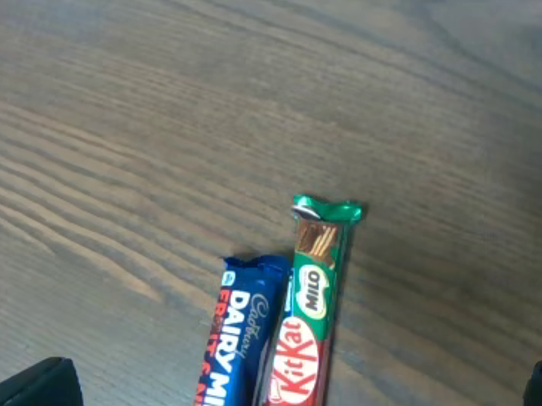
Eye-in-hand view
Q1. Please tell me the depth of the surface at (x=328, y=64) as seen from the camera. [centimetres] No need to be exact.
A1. Approximately 33 cm.

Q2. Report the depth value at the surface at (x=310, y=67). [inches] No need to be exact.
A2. 13 in or so.

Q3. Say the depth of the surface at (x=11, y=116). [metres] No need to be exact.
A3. Estimated at 0.34 m.

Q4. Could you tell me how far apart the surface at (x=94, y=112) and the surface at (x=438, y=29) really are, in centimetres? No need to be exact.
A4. About 24 cm.

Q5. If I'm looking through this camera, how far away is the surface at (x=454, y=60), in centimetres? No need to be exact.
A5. That's 31 cm.

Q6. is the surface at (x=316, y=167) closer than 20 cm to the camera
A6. no

